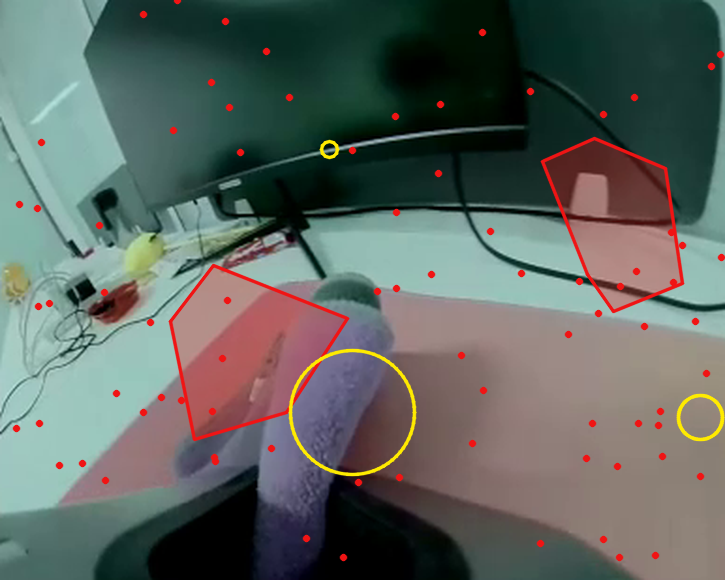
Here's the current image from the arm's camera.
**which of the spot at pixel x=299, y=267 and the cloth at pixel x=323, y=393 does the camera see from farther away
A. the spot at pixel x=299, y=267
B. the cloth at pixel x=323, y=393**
A. the spot at pixel x=299, y=267

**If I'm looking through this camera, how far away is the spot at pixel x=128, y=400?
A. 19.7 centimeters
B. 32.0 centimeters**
A. 19.7 centimeters

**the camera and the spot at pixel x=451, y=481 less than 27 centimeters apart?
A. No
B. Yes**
B. Yes

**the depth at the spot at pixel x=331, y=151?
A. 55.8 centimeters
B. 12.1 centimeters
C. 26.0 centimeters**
C. 26.0 centimeters

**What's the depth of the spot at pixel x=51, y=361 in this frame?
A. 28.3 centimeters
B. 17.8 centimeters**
A. 28.3 centimeters

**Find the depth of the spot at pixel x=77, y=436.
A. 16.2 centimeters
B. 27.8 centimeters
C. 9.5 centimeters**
A. 16.2 centimeters

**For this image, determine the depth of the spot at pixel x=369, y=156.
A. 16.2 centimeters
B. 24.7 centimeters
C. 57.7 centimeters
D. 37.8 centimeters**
B. 24.7 centimeters

